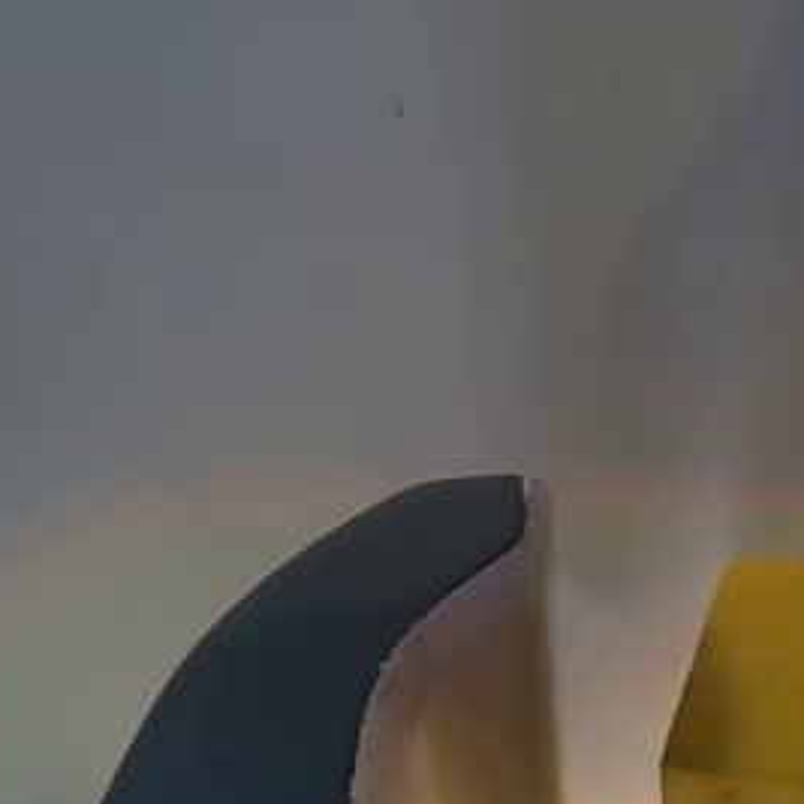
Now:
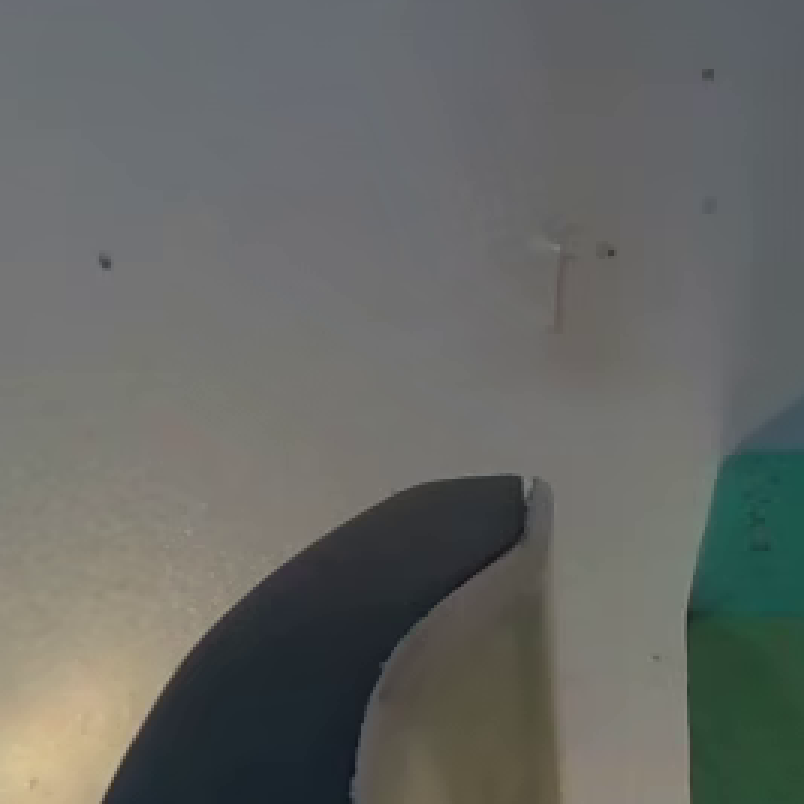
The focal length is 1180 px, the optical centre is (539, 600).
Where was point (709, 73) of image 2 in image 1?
out of view
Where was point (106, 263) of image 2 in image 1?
out of view
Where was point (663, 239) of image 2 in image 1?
out of view
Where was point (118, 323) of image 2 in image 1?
out of view
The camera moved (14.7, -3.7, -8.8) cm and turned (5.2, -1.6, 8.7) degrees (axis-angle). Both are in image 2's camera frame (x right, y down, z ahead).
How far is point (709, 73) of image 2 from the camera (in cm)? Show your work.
Match in image 1: out of view, so can't triangulate
Depth by eye: about 13.3 cm
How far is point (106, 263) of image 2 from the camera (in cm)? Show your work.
Match in image 1: out of view, so can't triangulate
Depth by eye: about 16.3 cm
